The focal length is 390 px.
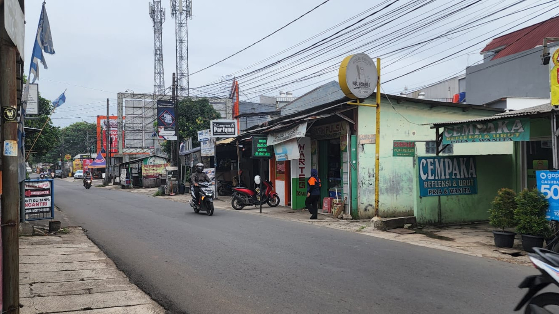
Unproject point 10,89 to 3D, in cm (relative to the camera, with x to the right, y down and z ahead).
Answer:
(-232, -58, 337)

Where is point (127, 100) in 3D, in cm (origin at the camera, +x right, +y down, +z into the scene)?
(-2162, -799, 5556)

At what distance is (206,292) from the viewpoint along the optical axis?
17.3ft

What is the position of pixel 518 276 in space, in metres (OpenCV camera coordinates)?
(3.65, 1.84, 5.98)

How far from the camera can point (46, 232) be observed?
10.6m

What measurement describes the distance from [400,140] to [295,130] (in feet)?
12.1

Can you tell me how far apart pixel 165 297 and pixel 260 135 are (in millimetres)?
11563

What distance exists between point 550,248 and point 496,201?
2.23 m

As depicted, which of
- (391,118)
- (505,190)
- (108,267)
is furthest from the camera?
(391,118)

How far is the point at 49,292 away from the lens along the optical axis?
5.46 metres

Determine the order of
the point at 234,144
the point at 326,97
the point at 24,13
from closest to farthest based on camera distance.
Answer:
the point at 24,13 → the point at 234,144 → the point at 326,97

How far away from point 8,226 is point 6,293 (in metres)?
0.59

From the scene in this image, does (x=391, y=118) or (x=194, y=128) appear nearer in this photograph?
(x=391, y=118)

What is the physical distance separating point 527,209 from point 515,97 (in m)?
10.0

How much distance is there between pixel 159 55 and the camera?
53312 millimetres

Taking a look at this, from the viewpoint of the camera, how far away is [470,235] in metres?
10.0

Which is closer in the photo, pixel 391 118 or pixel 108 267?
pixel 108 267

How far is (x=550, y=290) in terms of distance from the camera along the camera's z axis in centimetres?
525

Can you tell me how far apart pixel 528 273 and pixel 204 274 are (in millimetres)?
5135

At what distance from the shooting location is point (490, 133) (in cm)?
977

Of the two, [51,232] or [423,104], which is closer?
[51,232]

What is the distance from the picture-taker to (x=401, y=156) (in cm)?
1276

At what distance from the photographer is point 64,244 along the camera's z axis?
29.7ft
